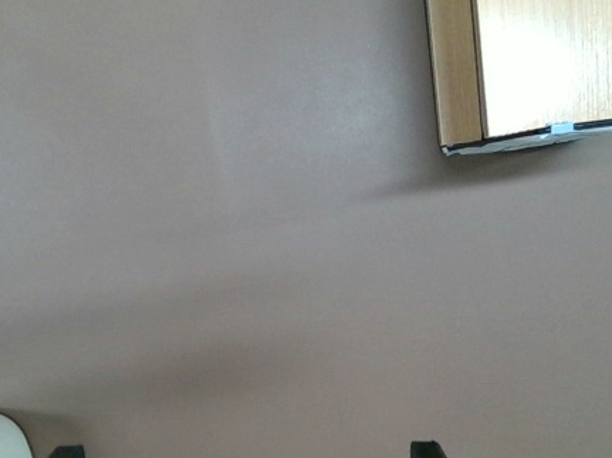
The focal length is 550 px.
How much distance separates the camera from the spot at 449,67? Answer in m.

Estimated at 0.595 metres.

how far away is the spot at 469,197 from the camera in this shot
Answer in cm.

It's about 63.5 centimetres away.

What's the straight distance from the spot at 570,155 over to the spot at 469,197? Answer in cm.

Approximately 12.4 centimetres.

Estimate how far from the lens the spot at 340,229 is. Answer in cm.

Approximately 63.4 centimetres.

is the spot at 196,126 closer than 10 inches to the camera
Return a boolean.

False

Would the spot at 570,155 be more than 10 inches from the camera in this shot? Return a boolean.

True

